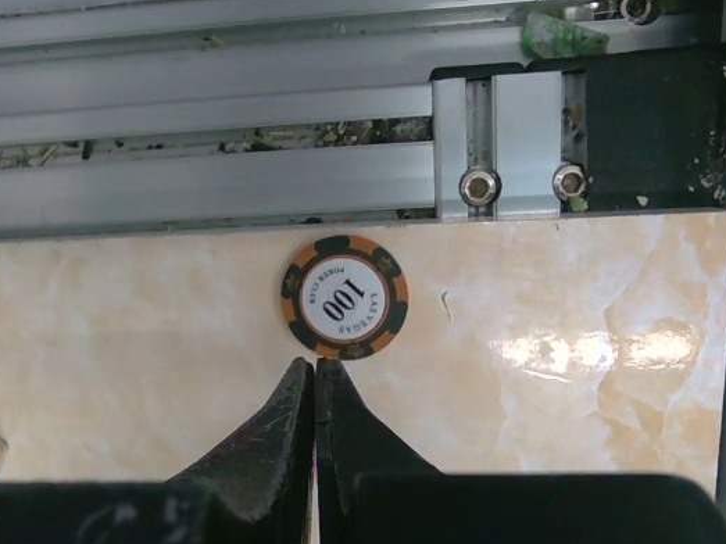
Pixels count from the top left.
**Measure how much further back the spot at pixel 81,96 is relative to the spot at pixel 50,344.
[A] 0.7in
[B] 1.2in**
[B] 1.2in

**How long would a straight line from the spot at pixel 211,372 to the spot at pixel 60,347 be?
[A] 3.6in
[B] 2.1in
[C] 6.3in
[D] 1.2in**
[B] 2.1in

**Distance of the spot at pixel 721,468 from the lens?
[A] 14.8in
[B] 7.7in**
[B] 7.7in

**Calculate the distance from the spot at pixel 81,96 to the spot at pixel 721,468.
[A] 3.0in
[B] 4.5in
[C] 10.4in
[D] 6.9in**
[C] 10.4in

